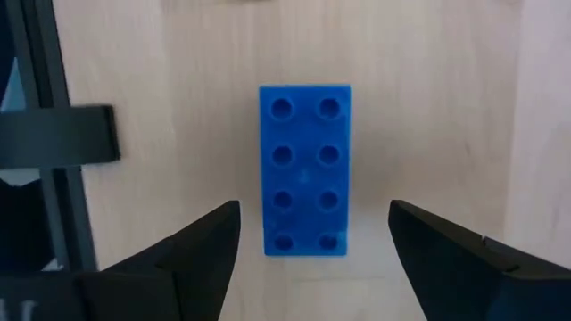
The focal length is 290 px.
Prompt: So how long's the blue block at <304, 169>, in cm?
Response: 6.3 cm.

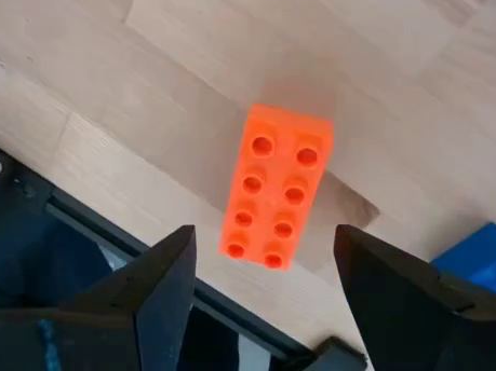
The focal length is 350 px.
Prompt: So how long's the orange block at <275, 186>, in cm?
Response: 6.8 cm.

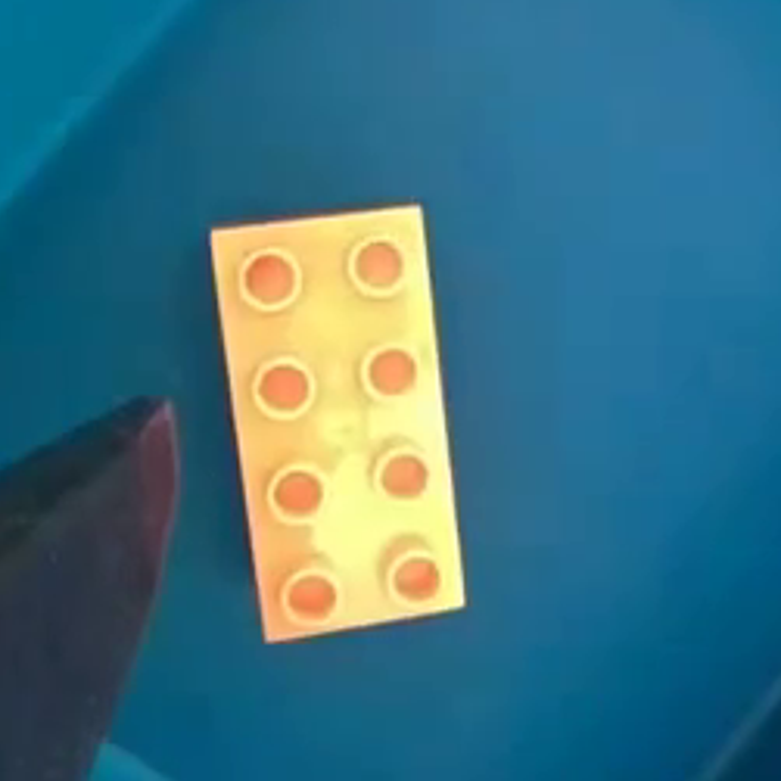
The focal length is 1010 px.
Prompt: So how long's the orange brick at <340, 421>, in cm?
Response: 6.2 cm.

